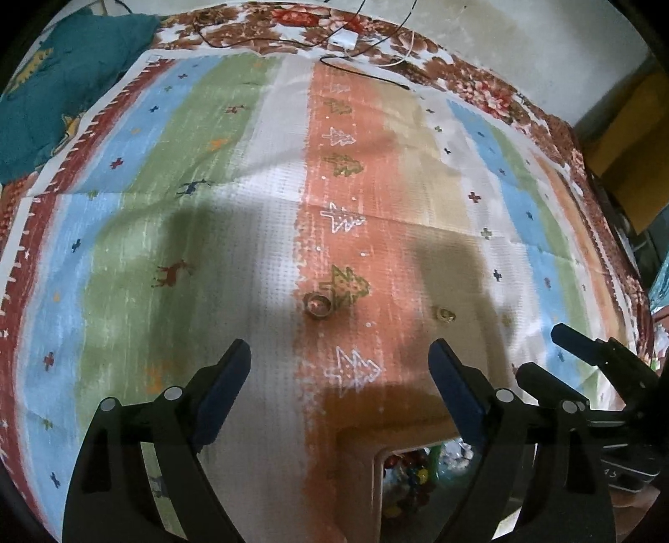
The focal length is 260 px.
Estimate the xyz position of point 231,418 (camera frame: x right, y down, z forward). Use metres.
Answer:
(-0.071, 0.095, 0.142)

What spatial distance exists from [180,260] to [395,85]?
1.651 ft

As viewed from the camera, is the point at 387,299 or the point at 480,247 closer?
the point at 387,299

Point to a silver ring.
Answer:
(318, 305)

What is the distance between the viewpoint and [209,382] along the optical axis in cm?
7.8

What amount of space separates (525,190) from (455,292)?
354 mm

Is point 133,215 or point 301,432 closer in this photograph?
point 301,432

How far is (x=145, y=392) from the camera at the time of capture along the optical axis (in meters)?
0.13

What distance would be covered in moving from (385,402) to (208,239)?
191 millimetres

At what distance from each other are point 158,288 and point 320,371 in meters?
0.14

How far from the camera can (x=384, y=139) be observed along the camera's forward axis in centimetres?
31.3

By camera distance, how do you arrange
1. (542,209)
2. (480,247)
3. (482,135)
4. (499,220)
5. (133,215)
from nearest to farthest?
1. (133,215)
2. (480,247)
3. (499,220)
4. (542,209)
5. (482,135)

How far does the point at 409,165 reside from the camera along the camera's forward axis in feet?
0.98

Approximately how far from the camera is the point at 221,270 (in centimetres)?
18.4

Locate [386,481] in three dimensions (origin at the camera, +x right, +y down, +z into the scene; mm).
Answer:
(36, 155, 146)

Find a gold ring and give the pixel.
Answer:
(445,314)

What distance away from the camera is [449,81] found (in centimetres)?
51.7

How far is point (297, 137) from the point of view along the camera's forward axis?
10.57 inches

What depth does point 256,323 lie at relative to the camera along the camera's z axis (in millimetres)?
176
